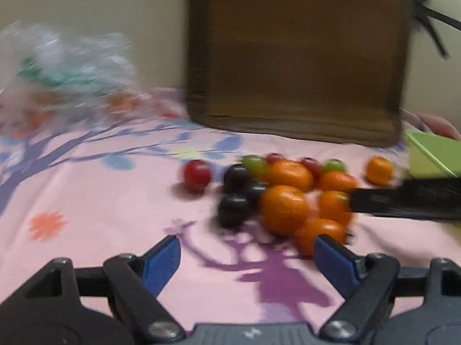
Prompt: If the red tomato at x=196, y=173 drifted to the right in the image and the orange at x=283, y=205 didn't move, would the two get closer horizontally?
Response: yes

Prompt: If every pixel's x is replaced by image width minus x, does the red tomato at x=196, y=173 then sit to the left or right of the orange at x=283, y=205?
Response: right

